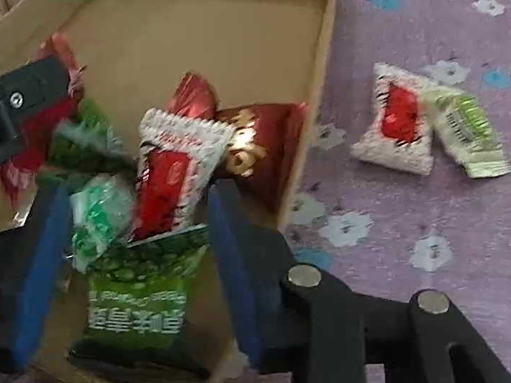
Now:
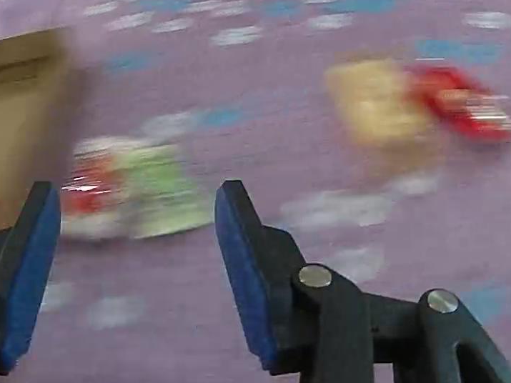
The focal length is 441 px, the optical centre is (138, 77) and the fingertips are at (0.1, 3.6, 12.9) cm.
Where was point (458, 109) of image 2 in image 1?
out of view
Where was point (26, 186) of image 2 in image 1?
[323, 97]
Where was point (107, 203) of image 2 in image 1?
[417, 133]
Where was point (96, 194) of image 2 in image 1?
[408, 121]
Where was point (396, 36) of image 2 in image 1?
out of view
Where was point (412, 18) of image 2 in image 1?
out of view
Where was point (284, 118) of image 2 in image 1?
out of view
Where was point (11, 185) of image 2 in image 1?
[318, 93]
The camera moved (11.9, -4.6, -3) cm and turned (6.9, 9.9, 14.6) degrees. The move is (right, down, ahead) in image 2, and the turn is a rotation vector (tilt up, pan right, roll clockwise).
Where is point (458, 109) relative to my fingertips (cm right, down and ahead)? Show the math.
Match in image 1: out of view, so can't triangulate
Depth ≈ 17.8 cm
Right of the camera ≈ 16.1 cm
Down from the camera ≈ 1.6 cm
Offset = (right, down, depth) - fingertips = (16.1, 1.6, 17.8) - (0.1, 3.6, 12.9) = (16.0, -2.0, 4.9) cm
Between the fingers? no
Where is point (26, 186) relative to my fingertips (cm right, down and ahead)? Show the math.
Match in image 1: (323, 97)
Lens distortion: significant, but it mostly cancels in the depth
Corrected for the turn = (323, 97) rotated by (-6.9, -9.9, -14.6) degrees = (246, 112)
Shift in x = 246 - 26 = 220 px
Pixels from centre = 246 - 138 = 108 px
Depth = (focal length · move right - pixels from centre · move ahead) / shift = (441 · 11.9 - 108 · (-3)) / 220 = (5247.9 - (-324)) / 220 = 5571.9 / 220 = 25.3 cm
Right of the camera ≈ -6.8 cm
Down from the camera ≈ 6.6 cm
Offset = (right, down, depth) - fingertips = (-6.8, 6.6, 25.3) - (0.1, 3.6, 12.9) = (-6.9, 3.0, 12.4) cm
Between the fingers? no
